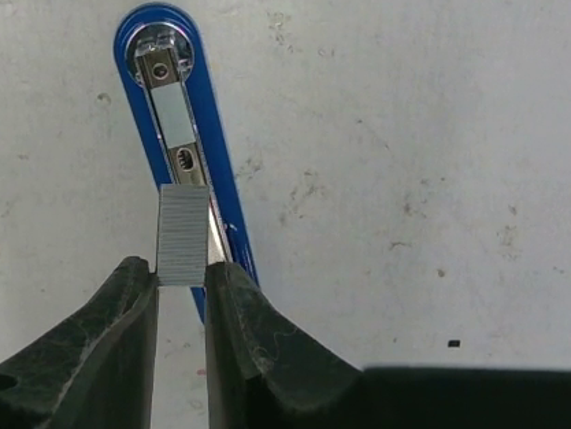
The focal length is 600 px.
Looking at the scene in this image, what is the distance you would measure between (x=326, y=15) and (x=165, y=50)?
0.075 metres

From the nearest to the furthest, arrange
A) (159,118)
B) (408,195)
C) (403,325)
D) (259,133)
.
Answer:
1. (159,118)
2. (259,133)
3. (408,195)
4. (403,325)

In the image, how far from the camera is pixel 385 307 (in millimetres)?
315

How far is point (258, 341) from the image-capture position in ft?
0.296

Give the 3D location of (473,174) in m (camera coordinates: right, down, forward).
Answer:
(0.087, -0.019, 0.296)

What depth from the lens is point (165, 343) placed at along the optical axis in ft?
0.981

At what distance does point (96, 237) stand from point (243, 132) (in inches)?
3.33

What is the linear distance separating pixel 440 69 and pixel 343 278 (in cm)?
10.8

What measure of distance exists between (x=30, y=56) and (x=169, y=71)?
0.065 meters

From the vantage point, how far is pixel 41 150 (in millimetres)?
252

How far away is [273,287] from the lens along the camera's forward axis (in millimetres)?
298

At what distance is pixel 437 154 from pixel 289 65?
0.270 ft

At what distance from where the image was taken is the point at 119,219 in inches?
10.65

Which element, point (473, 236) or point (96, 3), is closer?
point (96, 3)

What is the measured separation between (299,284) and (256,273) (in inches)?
0.91

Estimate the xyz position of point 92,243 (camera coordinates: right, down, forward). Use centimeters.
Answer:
(-9.1, 1.4, 27.2)

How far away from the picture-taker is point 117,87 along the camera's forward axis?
24.9 centimetres

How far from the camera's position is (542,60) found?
11.10 inches

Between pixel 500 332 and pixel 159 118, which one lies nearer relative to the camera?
pixel 159 118

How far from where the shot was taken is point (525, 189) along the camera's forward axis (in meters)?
0.304

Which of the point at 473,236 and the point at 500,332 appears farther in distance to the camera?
the point at 500,332

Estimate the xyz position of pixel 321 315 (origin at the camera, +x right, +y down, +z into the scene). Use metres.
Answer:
(0.017, 0.051, 0.310)

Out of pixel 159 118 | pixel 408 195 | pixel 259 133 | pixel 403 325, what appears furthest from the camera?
pixel 403 325
